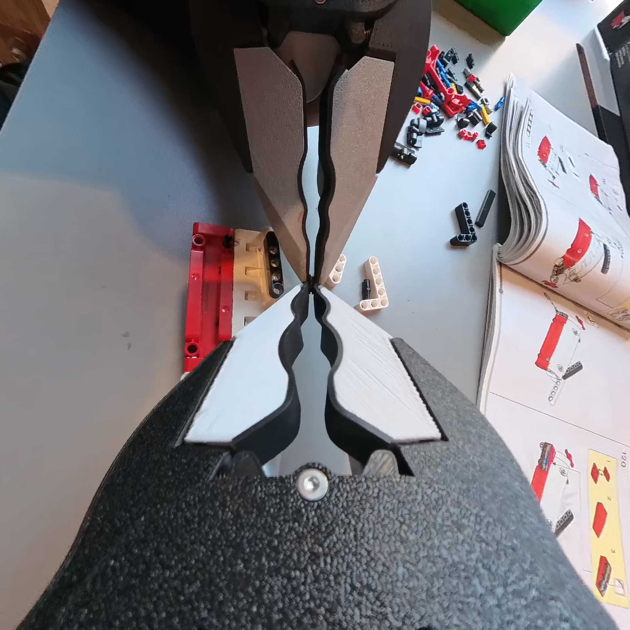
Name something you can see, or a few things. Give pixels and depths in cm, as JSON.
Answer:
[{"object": "green box", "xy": [501, 13], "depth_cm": 32.6}, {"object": "open instruction booklet", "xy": [562, 306], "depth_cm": 24.6}, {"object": "white L-shaped beam", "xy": [375, 286], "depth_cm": 19.0}]

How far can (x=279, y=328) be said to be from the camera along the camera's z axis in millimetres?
101

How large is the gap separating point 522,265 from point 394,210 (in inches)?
4.68

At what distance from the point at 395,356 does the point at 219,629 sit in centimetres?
7.2

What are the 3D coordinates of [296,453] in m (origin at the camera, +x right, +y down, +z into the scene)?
(-0.011, 0.082, 0.155)

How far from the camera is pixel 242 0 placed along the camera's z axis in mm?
92

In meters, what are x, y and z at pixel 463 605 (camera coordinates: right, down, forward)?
(0.021, 0.042, 0.038)

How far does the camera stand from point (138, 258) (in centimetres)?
15.2

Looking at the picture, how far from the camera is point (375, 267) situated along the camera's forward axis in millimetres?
194

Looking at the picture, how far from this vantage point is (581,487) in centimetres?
21.3

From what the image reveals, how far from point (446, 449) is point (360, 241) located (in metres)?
0.167

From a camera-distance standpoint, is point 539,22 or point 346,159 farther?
point 539,22

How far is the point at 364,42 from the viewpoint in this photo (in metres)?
0.106

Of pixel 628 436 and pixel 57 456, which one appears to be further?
pixel 628 436

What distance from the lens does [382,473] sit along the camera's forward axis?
0.056 metres

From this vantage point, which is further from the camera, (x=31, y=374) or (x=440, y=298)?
(x=440, y=298)

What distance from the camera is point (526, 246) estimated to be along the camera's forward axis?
0.215m

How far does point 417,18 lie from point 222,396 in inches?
6.06
